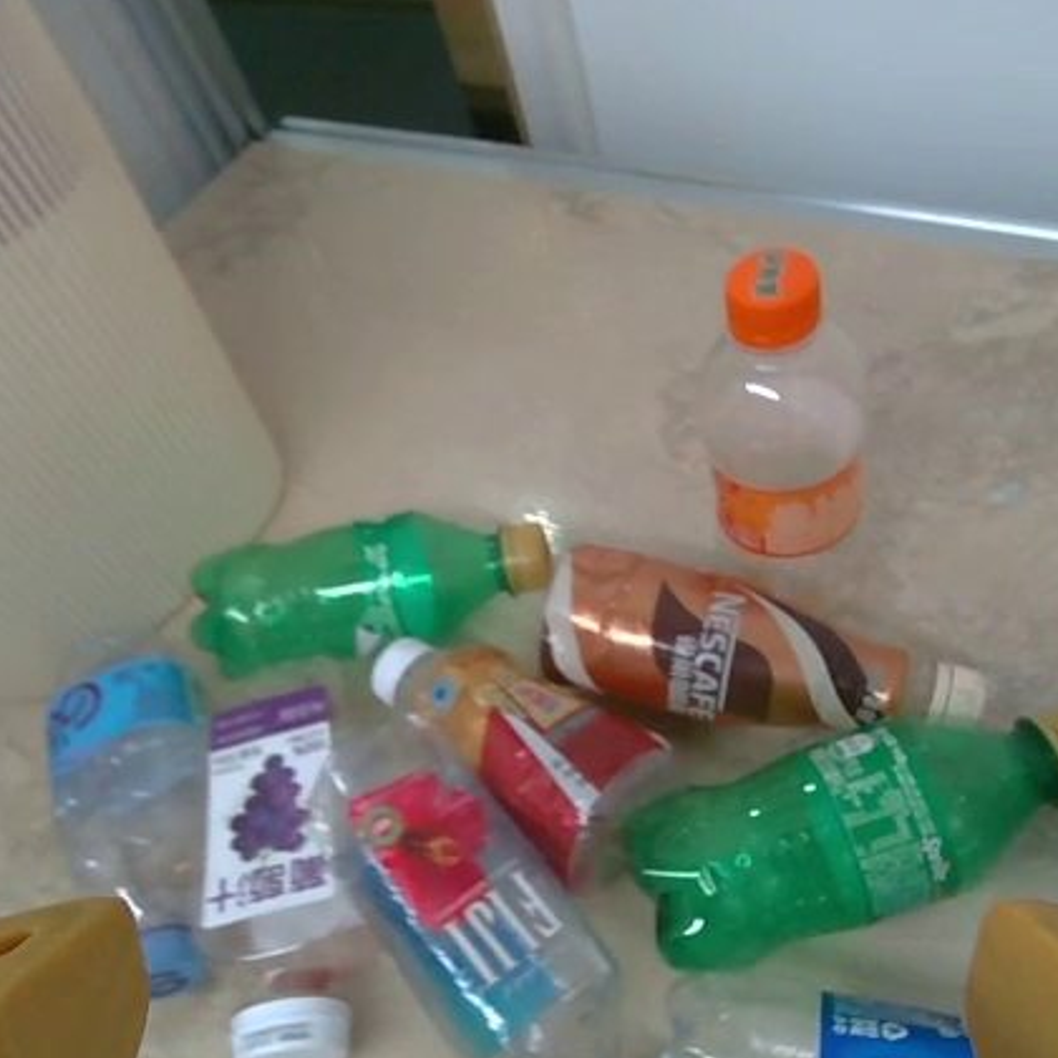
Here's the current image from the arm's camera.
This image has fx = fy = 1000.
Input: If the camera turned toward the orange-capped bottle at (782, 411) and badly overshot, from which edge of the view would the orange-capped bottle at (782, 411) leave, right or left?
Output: Left.
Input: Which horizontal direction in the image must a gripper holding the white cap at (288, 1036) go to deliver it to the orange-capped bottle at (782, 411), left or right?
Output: Right.
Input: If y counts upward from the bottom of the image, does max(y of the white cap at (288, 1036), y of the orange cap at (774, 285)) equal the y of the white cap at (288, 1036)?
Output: No.
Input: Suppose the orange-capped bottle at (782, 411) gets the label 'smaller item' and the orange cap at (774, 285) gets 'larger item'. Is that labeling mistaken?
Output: Yes.
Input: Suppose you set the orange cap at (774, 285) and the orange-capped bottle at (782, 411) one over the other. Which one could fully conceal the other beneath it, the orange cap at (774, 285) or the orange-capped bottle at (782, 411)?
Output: The orange-capped bottle.
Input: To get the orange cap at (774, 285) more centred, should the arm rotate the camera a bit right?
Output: Yes.
